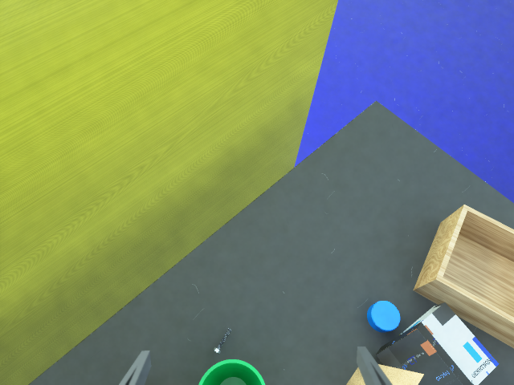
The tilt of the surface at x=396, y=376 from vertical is 11 deg.
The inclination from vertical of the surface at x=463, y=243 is 90 deg.
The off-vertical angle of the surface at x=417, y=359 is 45 deg.
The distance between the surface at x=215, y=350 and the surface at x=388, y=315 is 27 cm.
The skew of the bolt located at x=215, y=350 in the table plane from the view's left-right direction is 59 deg.
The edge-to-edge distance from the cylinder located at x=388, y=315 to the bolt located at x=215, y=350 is 22 cm.
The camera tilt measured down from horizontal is 63 deg.
